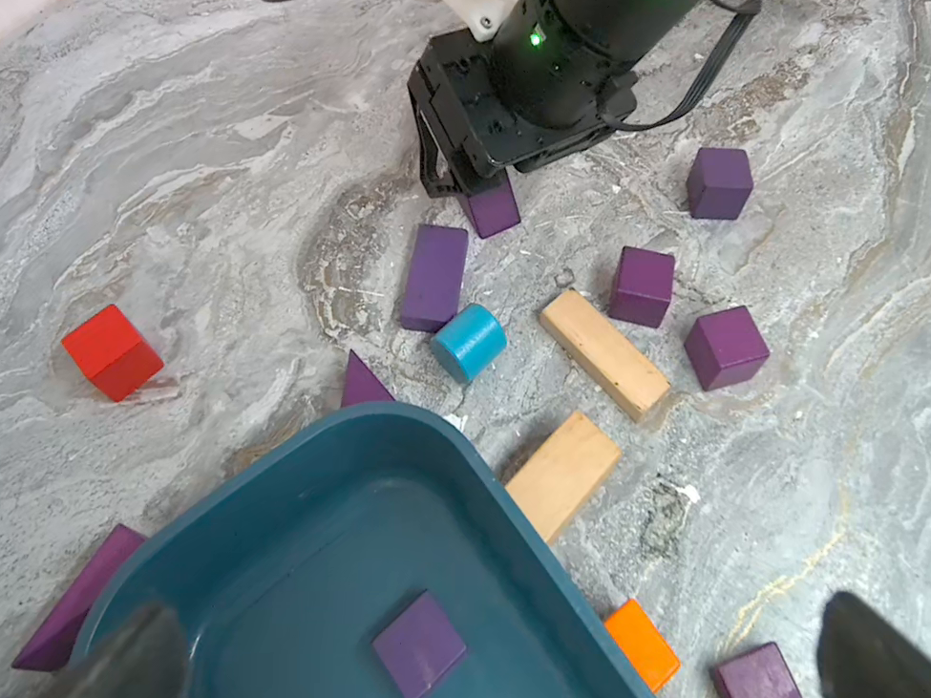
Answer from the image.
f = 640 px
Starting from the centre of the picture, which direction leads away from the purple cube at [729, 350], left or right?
left
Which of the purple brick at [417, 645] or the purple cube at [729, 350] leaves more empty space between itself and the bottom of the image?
the purple cube
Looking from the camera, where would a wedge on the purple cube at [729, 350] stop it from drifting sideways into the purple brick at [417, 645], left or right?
left
